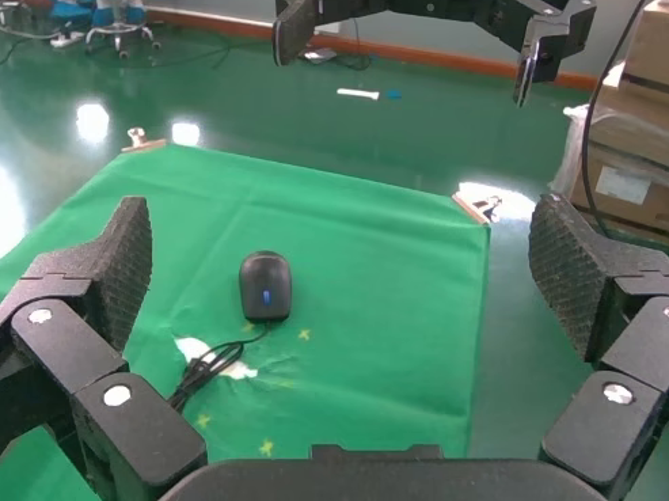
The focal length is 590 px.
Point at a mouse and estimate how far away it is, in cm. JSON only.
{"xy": [263, 285], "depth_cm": 67.1}
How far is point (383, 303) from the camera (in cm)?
71.3
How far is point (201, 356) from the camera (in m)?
0.631
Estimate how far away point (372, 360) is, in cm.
64.2
